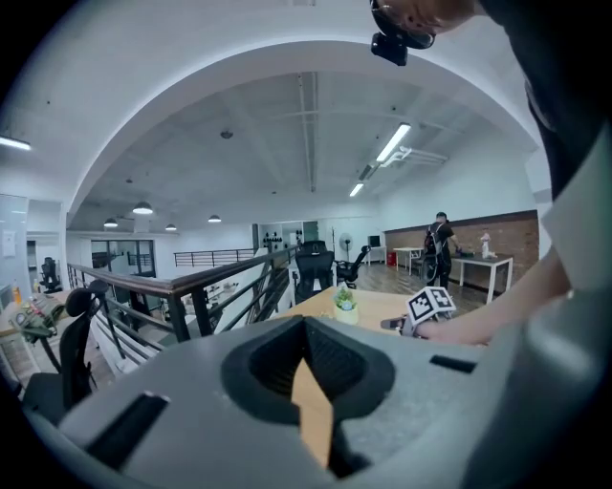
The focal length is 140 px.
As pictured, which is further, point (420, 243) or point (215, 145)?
point (420, 243)

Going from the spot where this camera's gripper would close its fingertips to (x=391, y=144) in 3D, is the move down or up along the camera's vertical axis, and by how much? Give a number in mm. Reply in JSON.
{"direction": "up", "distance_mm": 1909}

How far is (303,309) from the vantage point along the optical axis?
2.571 ft

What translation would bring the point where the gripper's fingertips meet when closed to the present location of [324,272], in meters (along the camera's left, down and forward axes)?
(-0.273, 0.335, 1.825)

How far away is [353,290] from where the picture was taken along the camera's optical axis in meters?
1.027

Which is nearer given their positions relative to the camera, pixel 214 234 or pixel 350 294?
pixel 350 294

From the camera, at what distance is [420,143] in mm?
2360

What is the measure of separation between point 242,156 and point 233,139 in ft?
2.101

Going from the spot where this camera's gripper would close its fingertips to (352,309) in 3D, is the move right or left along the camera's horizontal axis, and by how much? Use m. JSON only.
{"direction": "right", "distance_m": 0.210}

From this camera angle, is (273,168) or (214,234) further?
(214,234)

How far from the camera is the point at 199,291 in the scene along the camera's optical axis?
621mm

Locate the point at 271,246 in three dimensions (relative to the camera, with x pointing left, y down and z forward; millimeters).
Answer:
(1262, 95, 5421)

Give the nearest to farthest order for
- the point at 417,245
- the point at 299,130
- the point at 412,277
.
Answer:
the point at 299,130 < the point at 412,277 < the point at 417,245

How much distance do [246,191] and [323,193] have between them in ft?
10.086

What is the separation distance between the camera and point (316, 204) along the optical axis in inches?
212.66

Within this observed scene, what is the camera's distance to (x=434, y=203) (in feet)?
9.271

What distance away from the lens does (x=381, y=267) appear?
15.804 ft

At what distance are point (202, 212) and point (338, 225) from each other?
5652 millimetres

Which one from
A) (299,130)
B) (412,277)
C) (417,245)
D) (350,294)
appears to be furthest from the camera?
(417,245)

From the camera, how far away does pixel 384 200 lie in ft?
17.016

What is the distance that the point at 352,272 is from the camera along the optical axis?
2.804 metres

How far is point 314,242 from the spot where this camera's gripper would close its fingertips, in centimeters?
170.5

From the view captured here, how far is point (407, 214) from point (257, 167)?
4.876 metres

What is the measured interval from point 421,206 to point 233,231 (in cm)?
640.1

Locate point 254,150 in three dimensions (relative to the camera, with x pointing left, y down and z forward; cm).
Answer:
(120.0, -230.2, 304.8)

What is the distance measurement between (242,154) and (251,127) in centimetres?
97.8

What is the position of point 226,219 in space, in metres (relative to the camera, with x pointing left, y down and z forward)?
(3.109, -1.012, 5.300)
